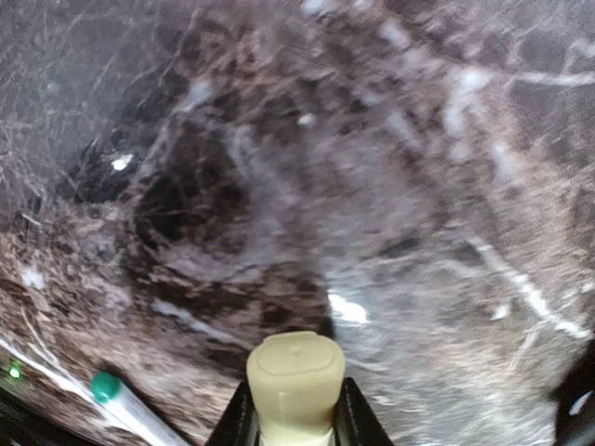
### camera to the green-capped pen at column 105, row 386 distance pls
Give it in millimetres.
85mm

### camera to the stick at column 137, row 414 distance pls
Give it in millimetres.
91mm

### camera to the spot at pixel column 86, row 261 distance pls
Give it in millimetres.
73mm

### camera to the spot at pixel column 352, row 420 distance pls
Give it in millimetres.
67mm

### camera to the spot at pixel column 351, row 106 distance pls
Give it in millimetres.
65mm

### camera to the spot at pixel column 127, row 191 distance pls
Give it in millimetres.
67mm

